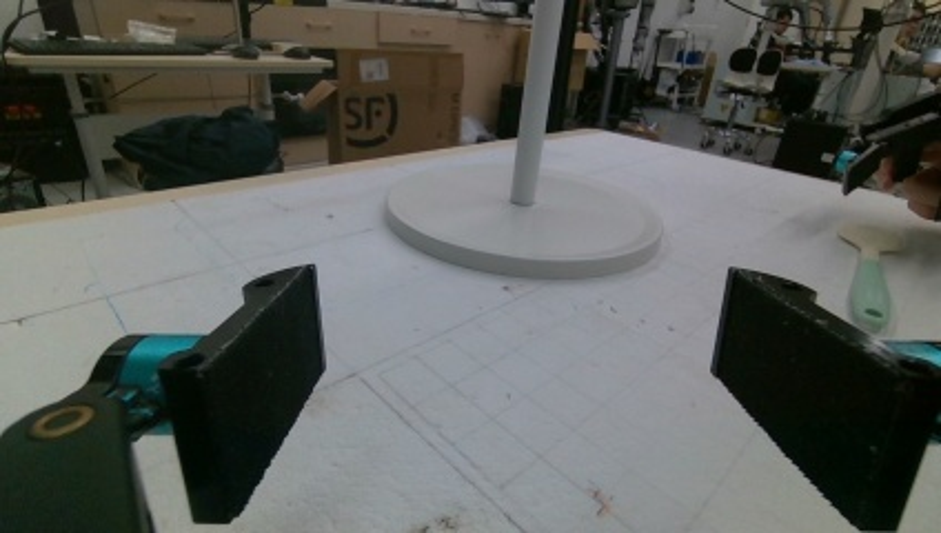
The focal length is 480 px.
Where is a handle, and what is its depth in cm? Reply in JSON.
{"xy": [871, 303], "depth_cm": 27.4}
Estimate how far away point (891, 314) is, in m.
0.270
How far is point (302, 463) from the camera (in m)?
0.162
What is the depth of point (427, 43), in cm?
263.0
